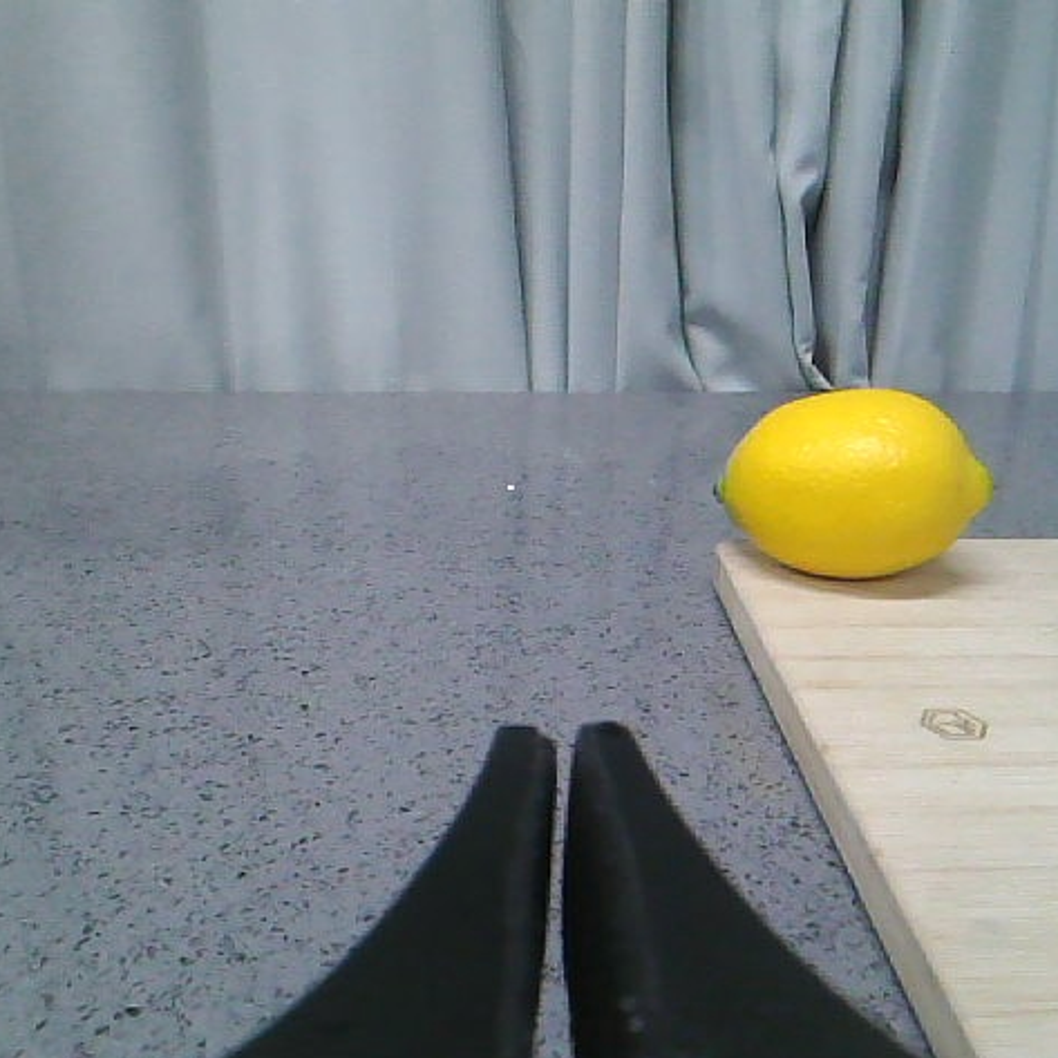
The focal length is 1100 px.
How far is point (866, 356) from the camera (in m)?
0.749
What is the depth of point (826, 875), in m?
0.270
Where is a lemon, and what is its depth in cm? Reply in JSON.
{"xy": [855, 482], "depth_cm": 36.2}
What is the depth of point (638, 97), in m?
0.666
